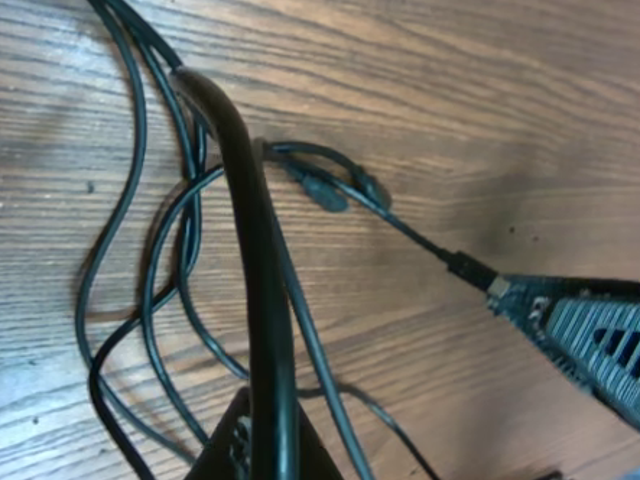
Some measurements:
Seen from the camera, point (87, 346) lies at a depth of 0.197 m.
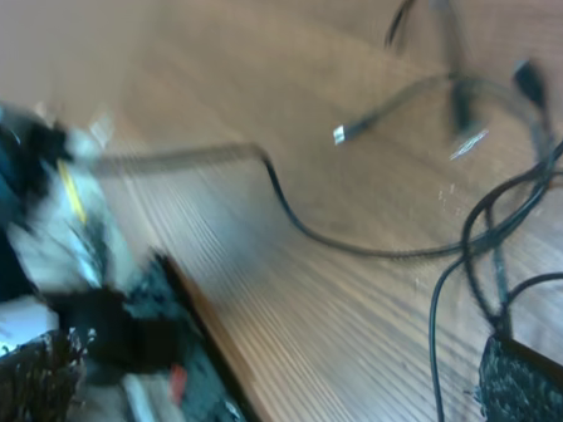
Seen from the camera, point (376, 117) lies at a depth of 0.400 m.
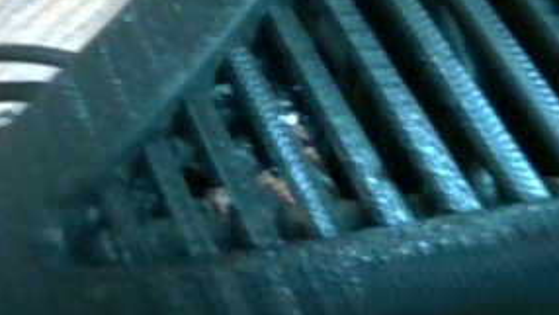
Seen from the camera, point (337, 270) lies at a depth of 0.044 m.
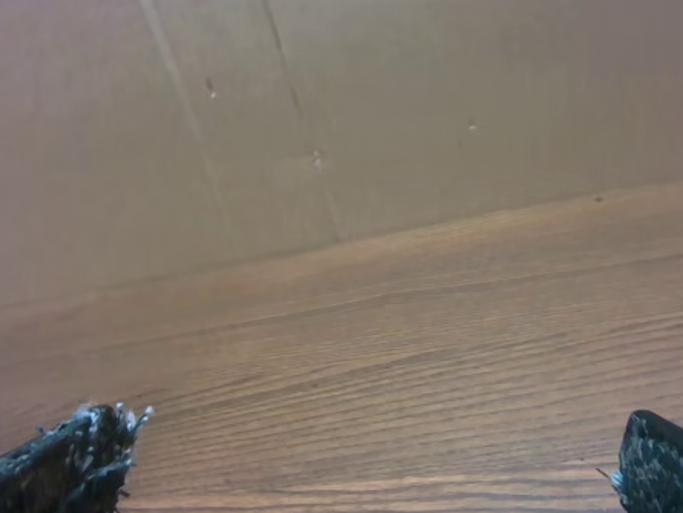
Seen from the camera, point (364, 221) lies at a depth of 0.641 m.
